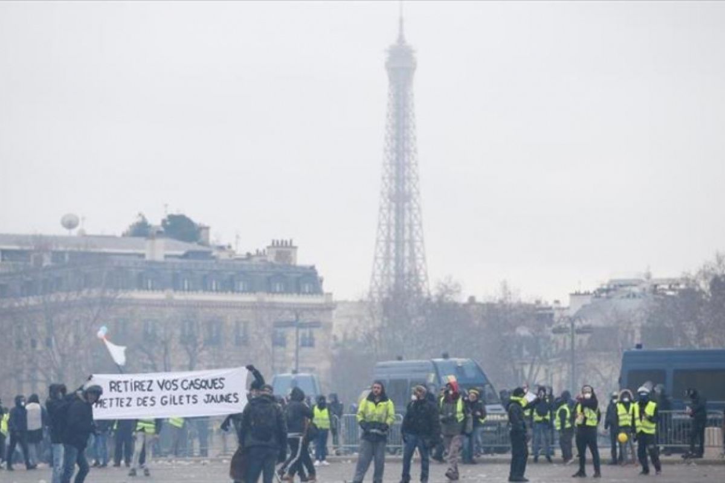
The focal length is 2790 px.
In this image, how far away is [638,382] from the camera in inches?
2485

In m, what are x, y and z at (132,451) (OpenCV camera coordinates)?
(-5.08, 4.64, 61.72)

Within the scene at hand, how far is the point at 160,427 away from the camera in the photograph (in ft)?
183

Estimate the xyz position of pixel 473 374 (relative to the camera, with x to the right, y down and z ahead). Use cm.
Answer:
(254, 304, 6391)

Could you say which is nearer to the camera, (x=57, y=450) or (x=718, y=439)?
(x=57, y=450)

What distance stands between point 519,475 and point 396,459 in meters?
11.4

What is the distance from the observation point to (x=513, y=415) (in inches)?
1879

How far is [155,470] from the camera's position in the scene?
56188 mm

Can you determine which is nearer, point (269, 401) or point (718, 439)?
point (269, 401)

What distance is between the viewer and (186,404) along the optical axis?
52719 mm

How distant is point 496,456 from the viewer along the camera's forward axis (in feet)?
192

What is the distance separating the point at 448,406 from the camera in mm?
49250

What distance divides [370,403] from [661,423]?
48.2ft

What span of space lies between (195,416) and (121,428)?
602 centimetres

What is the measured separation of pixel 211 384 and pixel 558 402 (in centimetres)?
826

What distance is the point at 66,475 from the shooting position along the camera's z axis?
4447 cm

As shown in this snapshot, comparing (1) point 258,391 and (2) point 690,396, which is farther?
(2) point 690,396

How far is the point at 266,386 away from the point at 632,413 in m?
12.0

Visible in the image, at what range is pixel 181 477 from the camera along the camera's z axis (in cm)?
5181

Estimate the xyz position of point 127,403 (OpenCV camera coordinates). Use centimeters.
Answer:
(-450, 310, 5331)

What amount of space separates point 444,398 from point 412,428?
3.57 m
